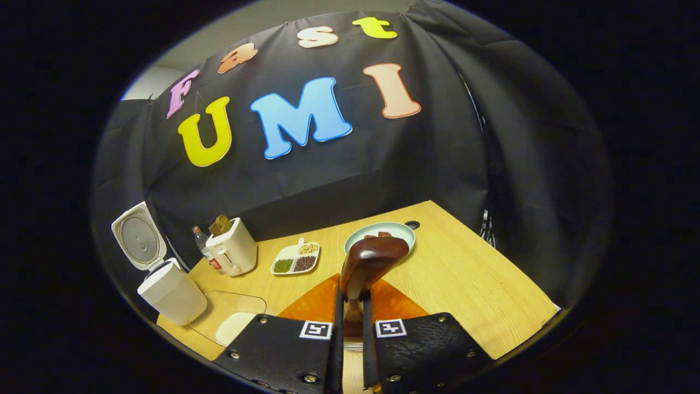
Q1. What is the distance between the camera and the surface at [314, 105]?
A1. ~55.9 centimeters

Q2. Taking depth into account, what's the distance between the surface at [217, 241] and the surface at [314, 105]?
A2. ~63.8 centimeters

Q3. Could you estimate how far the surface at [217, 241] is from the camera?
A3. ~41.7 centimeters

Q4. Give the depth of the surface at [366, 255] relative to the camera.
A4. ~7.0 centimeters

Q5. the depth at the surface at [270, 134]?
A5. ~57.9 centimeters

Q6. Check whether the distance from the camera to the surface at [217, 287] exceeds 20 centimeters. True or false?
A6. true

